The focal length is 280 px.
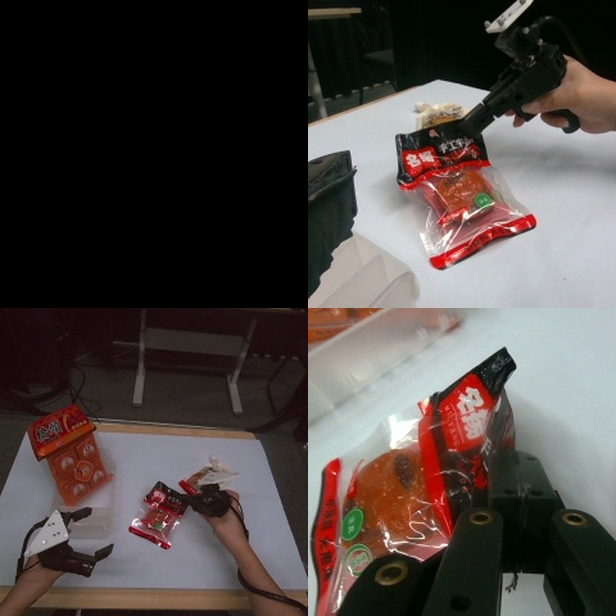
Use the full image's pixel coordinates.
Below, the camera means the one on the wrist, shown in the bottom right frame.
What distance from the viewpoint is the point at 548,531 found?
0.262 feet

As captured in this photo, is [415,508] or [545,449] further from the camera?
[545,449]

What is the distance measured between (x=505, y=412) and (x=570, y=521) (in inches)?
3.08

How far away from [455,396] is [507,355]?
0.128 feet

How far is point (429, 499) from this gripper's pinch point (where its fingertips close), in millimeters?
33

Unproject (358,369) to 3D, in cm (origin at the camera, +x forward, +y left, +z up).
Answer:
(23.2, 8.3, 7.5)

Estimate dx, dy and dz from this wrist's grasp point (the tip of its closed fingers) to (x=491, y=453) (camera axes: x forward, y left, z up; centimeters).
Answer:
(1.1, 0.5, 1.0)

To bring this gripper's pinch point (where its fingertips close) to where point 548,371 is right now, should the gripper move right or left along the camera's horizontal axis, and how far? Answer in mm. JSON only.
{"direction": "right", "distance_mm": 52}

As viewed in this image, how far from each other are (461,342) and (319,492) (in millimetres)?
176

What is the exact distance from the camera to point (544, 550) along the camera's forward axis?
0.269 ft

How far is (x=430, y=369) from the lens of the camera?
248mm

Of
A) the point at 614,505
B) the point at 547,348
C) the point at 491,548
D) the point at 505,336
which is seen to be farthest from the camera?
the point at 505,336

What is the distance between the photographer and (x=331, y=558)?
0.152 metres

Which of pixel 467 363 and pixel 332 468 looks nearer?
pixel 332 468

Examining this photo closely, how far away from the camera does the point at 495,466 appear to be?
105 mm

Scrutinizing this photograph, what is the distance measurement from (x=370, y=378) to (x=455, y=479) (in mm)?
169

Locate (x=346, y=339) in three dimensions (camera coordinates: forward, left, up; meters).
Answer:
(0.209, 0.083, 0.089)

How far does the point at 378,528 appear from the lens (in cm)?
12.6

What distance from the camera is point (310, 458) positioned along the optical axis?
0.219 meters

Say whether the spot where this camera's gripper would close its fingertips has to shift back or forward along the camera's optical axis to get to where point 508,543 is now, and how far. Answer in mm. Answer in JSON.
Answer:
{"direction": "back", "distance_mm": 28}

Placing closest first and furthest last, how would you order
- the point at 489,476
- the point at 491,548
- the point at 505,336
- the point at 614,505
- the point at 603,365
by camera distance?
the point at 491,548 → the point at 489,476 → the point at 614,505 → the point at 603,365 → the point at 505,336

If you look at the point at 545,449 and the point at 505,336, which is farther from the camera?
the point at 505,336

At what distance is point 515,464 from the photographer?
0.109m

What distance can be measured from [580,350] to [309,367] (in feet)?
0.680

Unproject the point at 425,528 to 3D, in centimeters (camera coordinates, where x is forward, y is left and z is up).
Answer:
(11.2, 1.4, -2.6)

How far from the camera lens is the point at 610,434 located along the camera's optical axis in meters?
0.174

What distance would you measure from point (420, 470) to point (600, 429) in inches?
4.81
